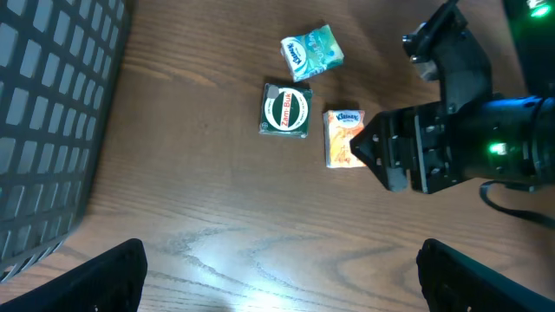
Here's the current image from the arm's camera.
Q1. What's the spacing between the jaw tips and the mint wipes pack at [310, 51]?
A1. Approx. 12.4 inches

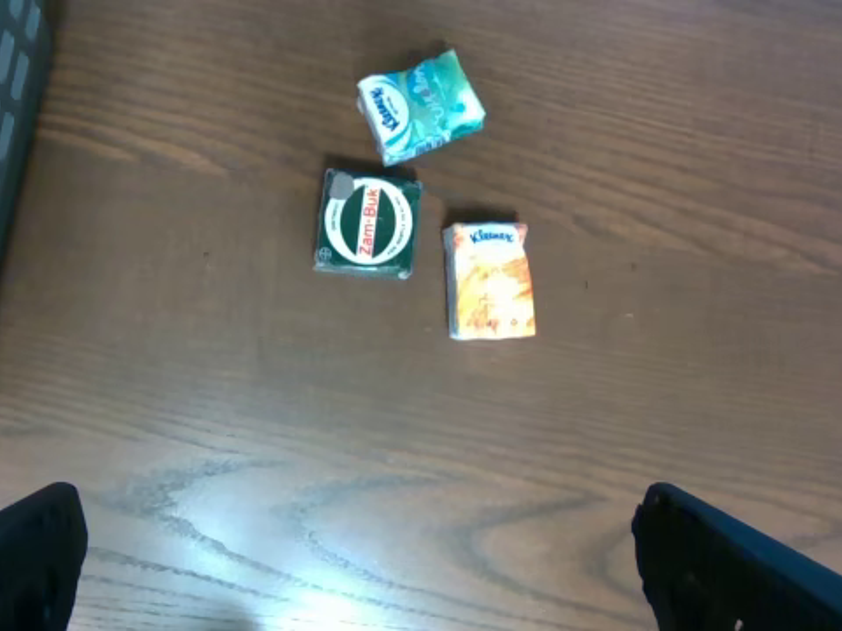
Q2. What's the spacing between the jaw tips and the mint wipes pack at [418, 104]?
A2. Approx. 12.3 inches

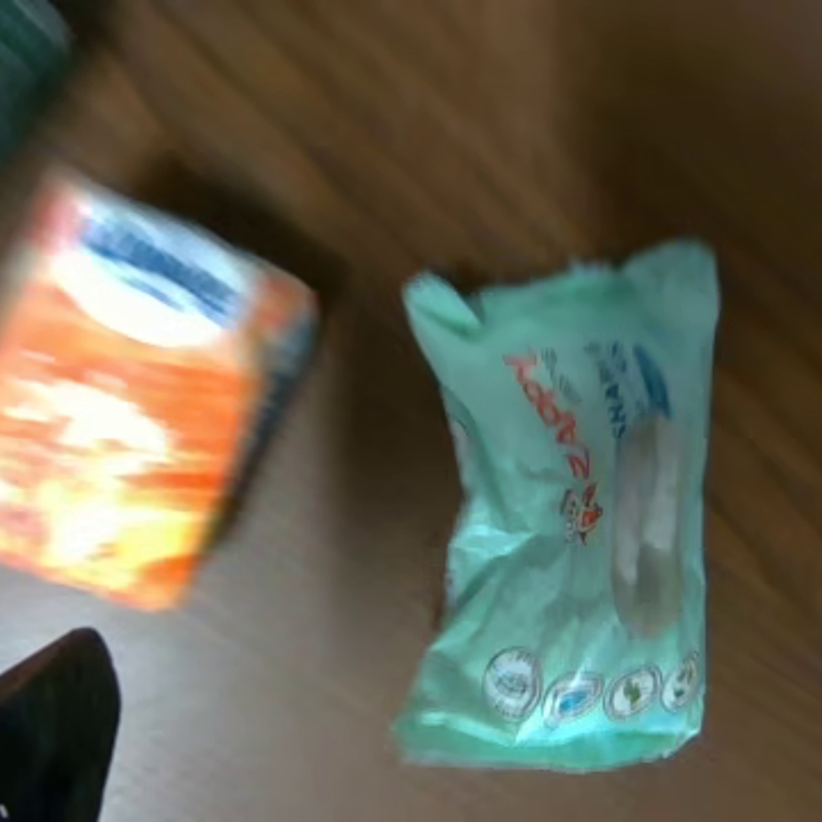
Q3. What's the spacing between the jaw tips and the mint wipes pack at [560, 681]?
A3. Approx. 2.7 inches

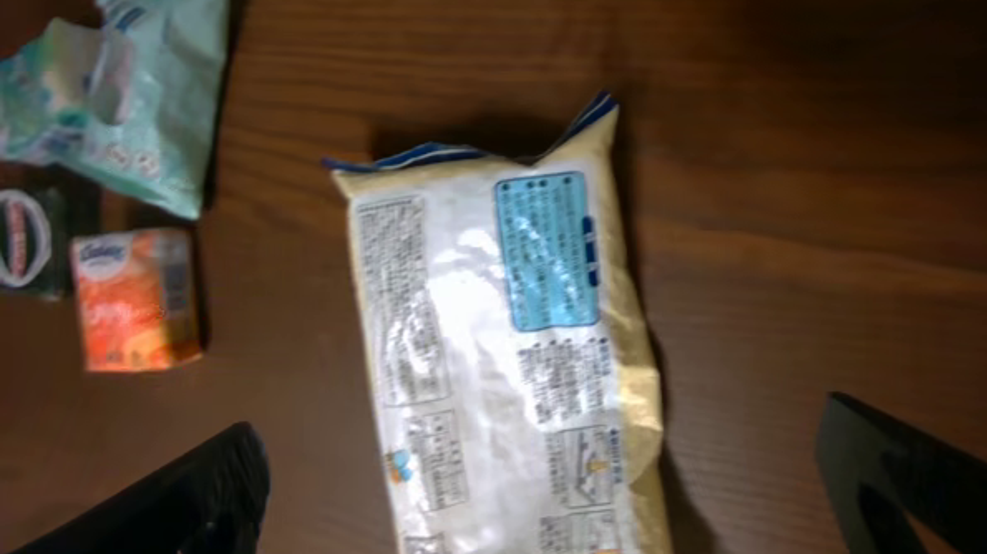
Q4. What's the spacing between the jaw tips and the teal wipes pack at [108, 90]?
A4. Approx. 11.3 inches

